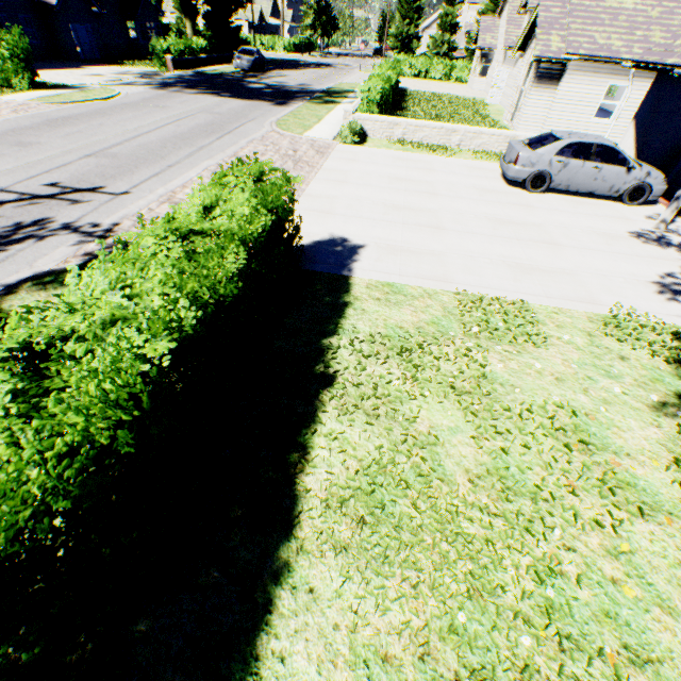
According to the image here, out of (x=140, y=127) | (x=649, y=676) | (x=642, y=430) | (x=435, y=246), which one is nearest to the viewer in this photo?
(x=649, y=676)

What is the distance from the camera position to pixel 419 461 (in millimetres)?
3818

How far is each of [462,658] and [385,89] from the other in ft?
60.2

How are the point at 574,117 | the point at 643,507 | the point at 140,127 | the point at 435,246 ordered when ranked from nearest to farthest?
the point at 643,507
the point at 435,246
the point at 140,127
the point at 574,117

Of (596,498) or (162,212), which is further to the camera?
(162,212)

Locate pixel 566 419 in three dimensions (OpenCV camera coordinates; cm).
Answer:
(292, 102, 440)

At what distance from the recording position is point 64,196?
8258mm

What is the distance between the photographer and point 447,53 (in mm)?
50656

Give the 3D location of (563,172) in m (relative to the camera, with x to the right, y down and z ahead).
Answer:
(6.93, -5.21, 10.58)

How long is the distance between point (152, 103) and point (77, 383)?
21029mm

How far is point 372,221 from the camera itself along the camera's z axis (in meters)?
8.51

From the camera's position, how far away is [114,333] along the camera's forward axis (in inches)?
98.3

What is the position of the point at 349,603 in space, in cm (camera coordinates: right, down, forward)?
(7, 218, 282)

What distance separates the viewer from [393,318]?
570 centimetres

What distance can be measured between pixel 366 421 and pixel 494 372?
2.16m

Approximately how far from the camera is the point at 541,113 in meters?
18.2

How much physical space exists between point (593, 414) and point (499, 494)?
6.60 ft

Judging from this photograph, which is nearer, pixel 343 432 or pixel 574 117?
pixel 343 432

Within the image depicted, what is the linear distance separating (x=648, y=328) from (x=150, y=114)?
19.7 metres

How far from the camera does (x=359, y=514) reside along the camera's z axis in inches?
132

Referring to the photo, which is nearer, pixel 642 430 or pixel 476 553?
pixel 476 553

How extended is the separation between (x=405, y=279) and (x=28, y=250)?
7133 mm

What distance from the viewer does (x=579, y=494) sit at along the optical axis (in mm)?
3672
